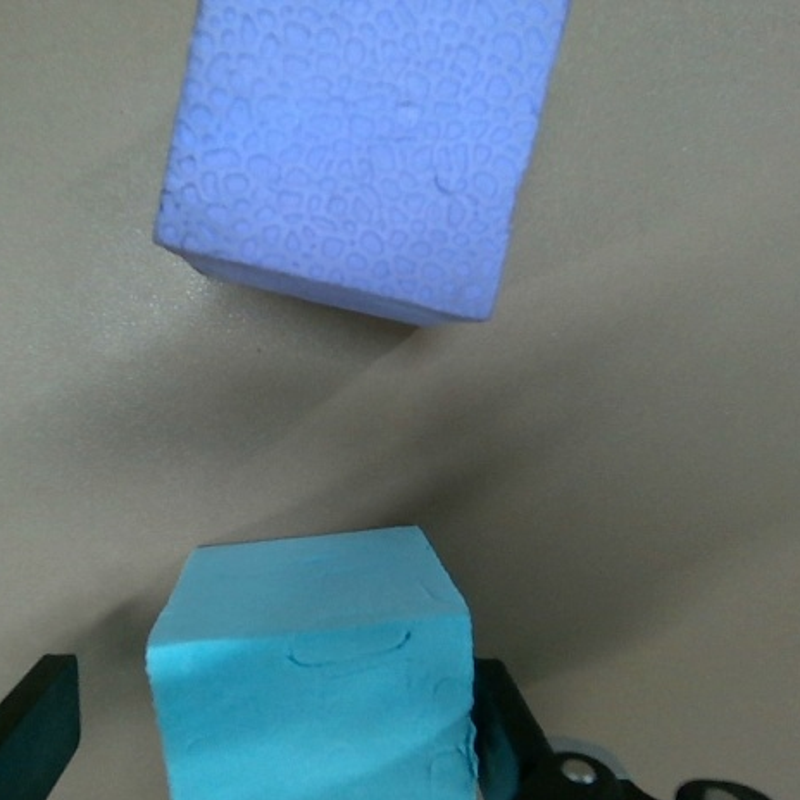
planar gripper move to the block at (309, 659) - 0.9cm to the right; 2.3cm up
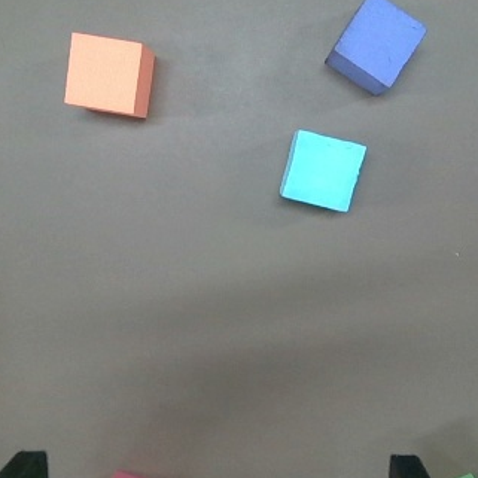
planar gripper move to the block at (377, 45) - 11.0cm to the right; 20.4cm up
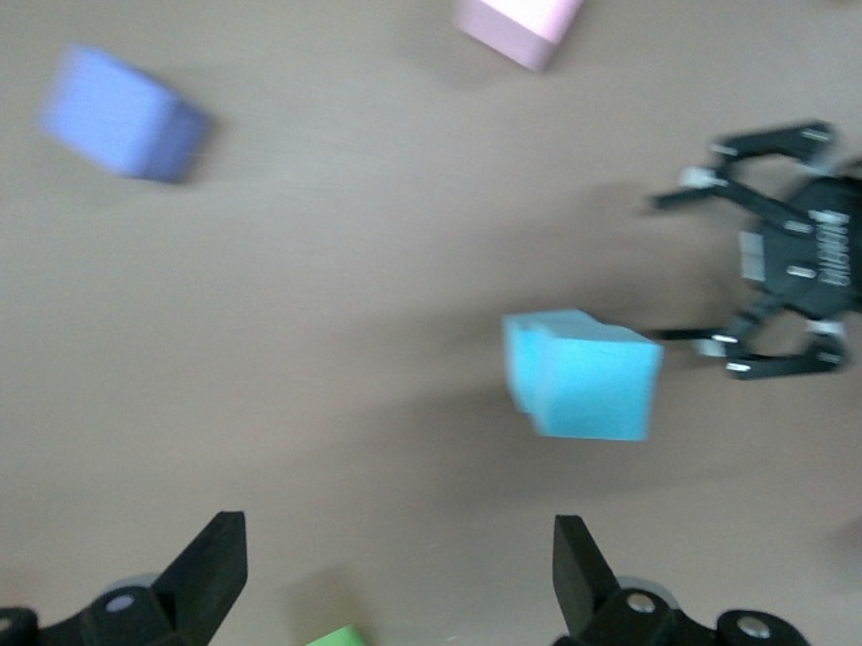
planar gripper move to the block at (582, 376) - 9.0cm to the right; 2.6cm up
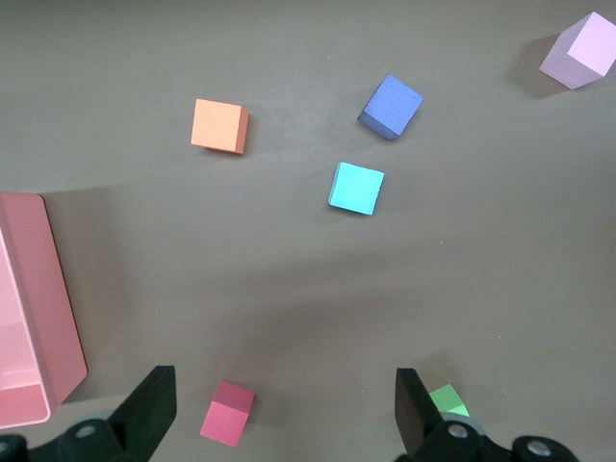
planar gripper move to the block at (395, 103) - 11.9cm to the right; 20.5cm up
